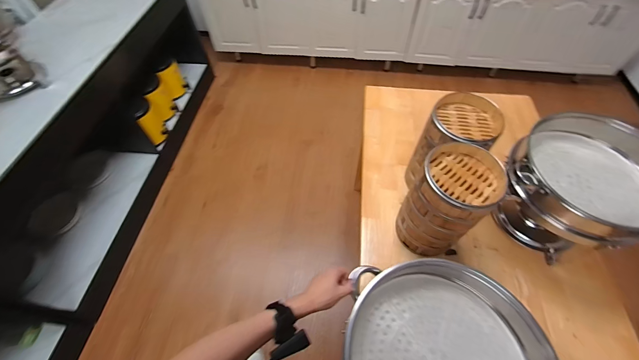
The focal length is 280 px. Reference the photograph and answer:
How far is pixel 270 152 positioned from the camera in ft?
6.59

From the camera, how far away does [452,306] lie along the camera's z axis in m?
0.56

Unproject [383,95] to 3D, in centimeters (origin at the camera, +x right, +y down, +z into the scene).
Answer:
(27.0, -35.4, 120.0)

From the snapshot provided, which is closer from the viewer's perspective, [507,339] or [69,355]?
[507,339]

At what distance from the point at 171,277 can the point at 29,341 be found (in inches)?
22.02

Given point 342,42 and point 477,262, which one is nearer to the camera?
point 477,262

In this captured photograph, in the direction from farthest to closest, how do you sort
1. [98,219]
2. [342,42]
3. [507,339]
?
1. [342,42]
2. [98,219]
3. [507,339]

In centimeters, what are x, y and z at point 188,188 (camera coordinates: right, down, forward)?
(-82.5, 5.3, 178.9)

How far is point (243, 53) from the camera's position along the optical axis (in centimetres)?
250.7

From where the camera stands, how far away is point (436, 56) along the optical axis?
238.6cm

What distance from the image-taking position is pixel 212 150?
6.388 ft

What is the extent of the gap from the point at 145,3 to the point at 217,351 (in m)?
2.33

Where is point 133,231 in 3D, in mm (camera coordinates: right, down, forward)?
(-1053, 293, 1610)

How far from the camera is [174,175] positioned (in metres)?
1.86

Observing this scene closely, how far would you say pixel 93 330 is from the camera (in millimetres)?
1396

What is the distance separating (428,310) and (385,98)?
2.863 feet

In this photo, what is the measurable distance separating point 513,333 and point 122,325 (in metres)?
1.68

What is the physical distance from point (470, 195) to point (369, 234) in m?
0.33

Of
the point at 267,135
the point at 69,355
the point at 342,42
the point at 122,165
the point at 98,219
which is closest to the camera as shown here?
the point at 69,355

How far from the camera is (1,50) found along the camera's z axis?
1.05 meters

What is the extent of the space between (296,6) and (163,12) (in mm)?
939

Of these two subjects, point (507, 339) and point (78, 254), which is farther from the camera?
point (78, 254)

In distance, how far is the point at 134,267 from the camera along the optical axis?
1558 mm
